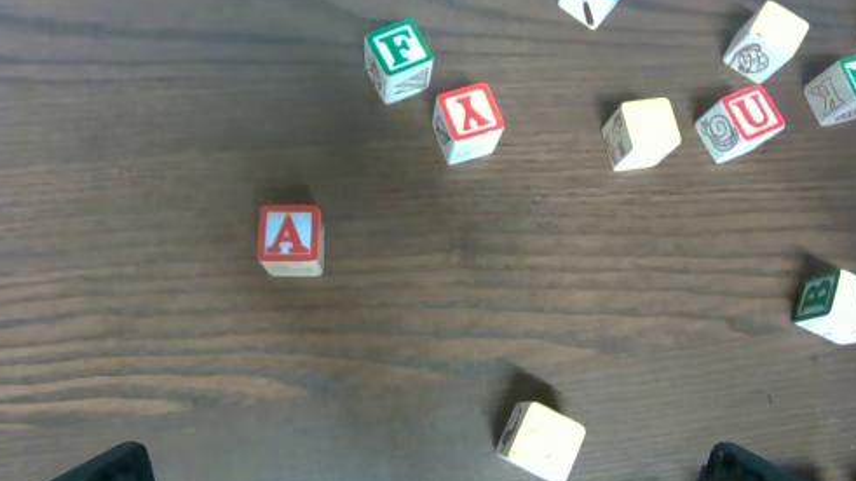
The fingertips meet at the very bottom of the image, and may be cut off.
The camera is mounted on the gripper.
**how far left right up down to get on the block @ (769, 39)
A) 0.212 meters right; 0.052 meters up B) 0.212 meters left; 0.052 meters down C) 0.212 meters right; 0.052 meters down D) 0.212 meters left; 0.052 meters up**
A)

**I need the approach-axis distance from the fingertips to the green-lettered cube @ (842, 304).
A) 0.399 meters B) 0.814 meters C) 0.195 meters**
C)

**Does the green-lettered cube @ (842, 304) lie on the left-hand or right-hand side of the gripper?
A) right B) left**
A)

**Range to the block @ (769, 39)?
A) 0.515 meters B) 0.341 meters**
B)

